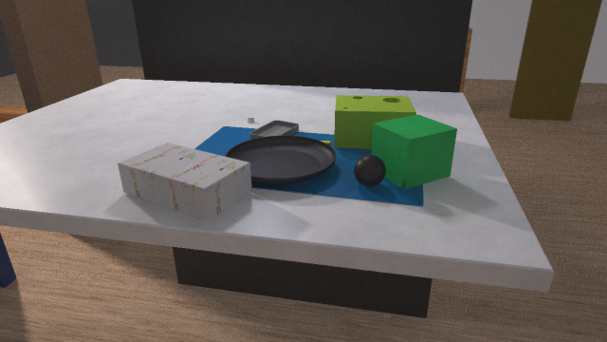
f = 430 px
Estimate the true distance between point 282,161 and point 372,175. 15.8 cm.
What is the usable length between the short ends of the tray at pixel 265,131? 8.4 cm.
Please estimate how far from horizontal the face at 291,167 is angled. 0°.
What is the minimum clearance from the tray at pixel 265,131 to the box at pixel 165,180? 15.9 cm.
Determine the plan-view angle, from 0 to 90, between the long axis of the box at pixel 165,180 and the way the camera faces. 59°.
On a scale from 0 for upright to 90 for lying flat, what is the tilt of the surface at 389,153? 0°.
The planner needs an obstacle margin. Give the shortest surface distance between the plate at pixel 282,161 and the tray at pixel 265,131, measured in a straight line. 1.5 cm.
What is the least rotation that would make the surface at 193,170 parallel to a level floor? 0°.
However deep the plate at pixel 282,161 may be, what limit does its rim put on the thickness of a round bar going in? 16.0 cm.
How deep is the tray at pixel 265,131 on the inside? 0.9 cm.
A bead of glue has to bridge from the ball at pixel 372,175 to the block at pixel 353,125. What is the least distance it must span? 11.3 cm.
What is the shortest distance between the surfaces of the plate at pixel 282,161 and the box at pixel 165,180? 0.7 cm.
